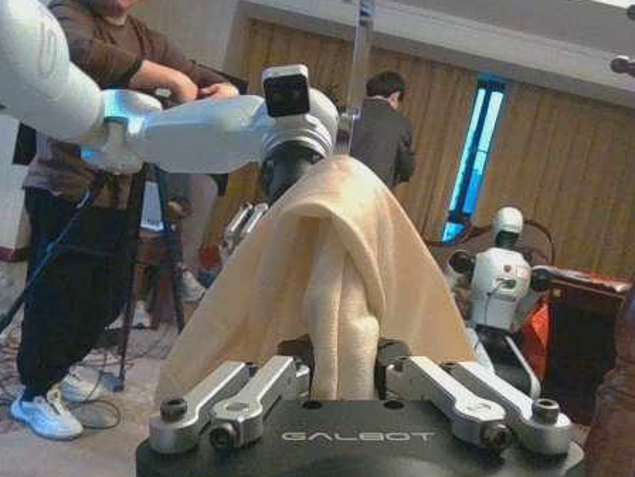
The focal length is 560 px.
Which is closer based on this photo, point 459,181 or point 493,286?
point 493,286

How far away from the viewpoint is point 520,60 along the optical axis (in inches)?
167.23

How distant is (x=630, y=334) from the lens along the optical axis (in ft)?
2.91

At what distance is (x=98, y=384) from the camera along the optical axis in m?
2.21

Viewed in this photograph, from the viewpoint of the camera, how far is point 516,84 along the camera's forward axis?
16.057 feet

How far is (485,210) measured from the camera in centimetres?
504.6

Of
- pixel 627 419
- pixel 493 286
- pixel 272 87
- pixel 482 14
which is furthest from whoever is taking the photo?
pixel 482 14

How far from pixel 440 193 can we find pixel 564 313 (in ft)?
6.63

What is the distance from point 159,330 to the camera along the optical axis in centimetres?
305.3

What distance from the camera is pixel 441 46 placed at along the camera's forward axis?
14.008 feet

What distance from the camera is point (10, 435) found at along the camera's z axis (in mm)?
1786

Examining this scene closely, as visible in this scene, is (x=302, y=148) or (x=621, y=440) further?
(x=621, y=440)

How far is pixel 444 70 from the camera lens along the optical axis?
4773 mm

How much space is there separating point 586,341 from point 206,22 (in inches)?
139.16

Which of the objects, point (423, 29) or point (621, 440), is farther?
point (423, 29)

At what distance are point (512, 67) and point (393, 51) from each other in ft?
3.36

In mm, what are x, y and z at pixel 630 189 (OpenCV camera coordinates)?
(2787, -438, 4922)

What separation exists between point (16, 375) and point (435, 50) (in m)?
3.67

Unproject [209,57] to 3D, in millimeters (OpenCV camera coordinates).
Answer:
(-858, -1432, 4330)

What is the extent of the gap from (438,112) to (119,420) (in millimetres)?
3785

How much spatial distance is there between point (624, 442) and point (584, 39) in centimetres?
391.3

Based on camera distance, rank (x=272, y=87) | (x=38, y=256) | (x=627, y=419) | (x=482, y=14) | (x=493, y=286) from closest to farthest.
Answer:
1. (x=272, y=87)
2. (x=627, y=419)
3. (x=38, y=256)
4. (x=493, y=286)
5. (x=482, y=14)

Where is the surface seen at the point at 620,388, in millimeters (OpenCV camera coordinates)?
(477, 236, 876)
